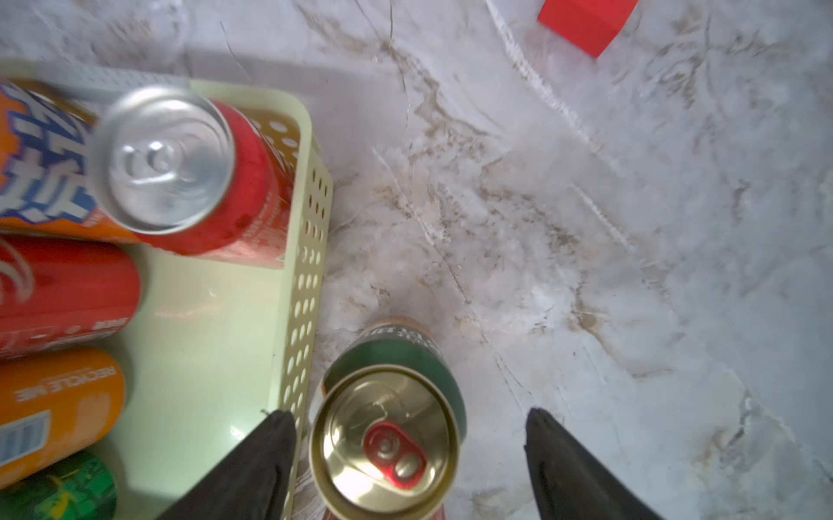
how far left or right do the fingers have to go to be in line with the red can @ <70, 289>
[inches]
7.8 inches to the left

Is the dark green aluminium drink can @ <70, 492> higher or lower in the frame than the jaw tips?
lower

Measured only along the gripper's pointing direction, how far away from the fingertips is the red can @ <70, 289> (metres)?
0.080 metres

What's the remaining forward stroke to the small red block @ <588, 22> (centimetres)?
20.7 centimetres

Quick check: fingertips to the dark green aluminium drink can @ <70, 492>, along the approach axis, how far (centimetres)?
3.7 centimetres

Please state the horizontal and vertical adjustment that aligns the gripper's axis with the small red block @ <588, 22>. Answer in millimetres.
131 millimetres to the right, 138 millimetres up

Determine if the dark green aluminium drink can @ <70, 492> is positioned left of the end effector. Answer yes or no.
yes

